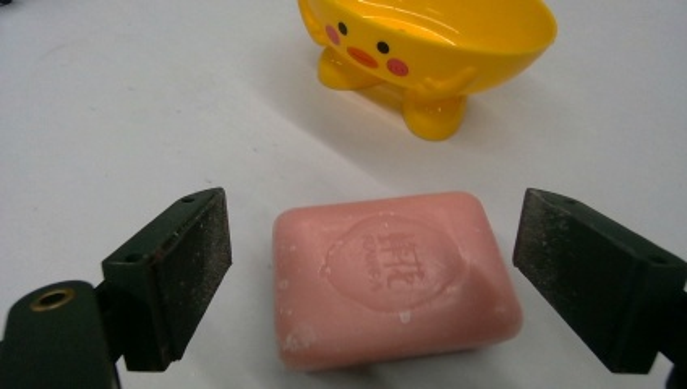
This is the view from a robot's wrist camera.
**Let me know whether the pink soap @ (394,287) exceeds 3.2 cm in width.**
yes

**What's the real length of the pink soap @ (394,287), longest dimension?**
approximately 7 cm

